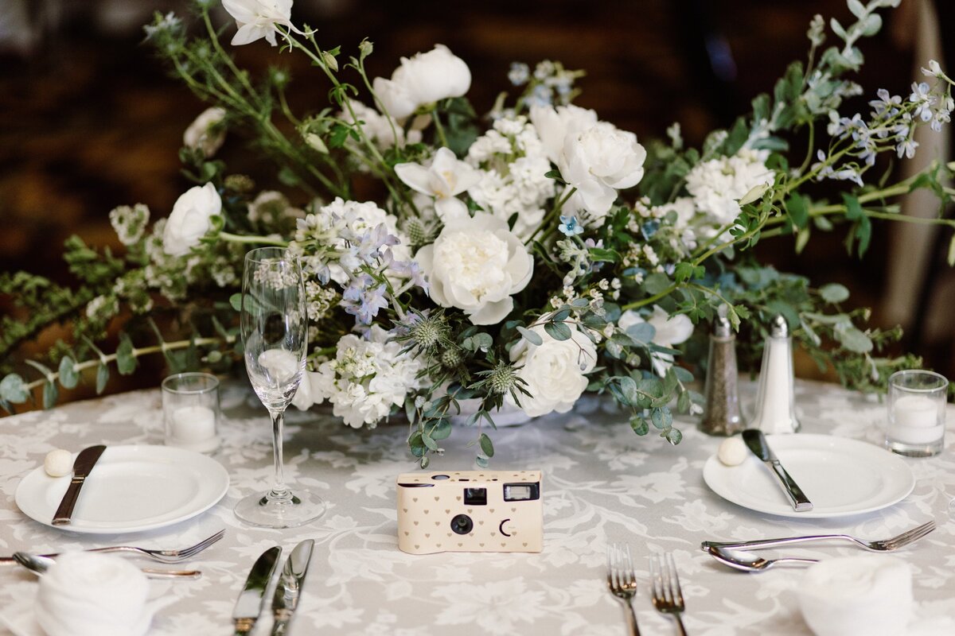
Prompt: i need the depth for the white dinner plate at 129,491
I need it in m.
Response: 1.27

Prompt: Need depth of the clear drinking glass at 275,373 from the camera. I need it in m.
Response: 1.21

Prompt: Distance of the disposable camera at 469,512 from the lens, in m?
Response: 1.18

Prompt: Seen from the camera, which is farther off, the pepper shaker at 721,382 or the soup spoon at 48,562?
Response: pepper shaker

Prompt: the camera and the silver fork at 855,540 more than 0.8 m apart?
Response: yes

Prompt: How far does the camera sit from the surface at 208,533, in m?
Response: 1.22

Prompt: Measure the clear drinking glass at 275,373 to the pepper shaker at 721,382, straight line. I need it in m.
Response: 0.44

